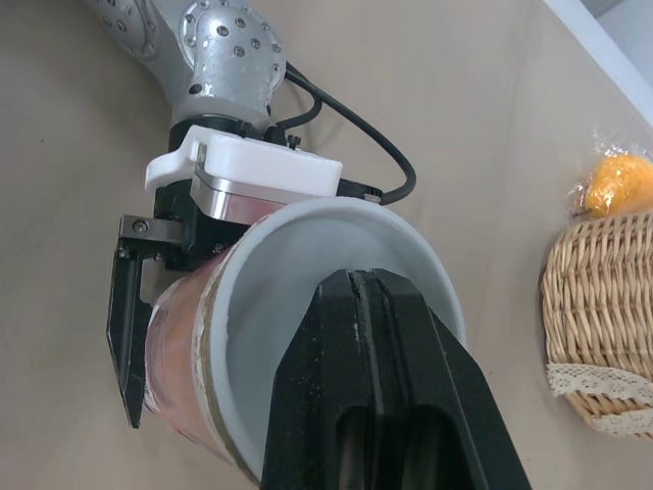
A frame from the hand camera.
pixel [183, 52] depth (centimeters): 19
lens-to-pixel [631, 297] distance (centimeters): 31
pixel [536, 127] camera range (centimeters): 45
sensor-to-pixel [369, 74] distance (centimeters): 33
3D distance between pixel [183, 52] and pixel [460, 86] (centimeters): 29
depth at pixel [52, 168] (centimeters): 20
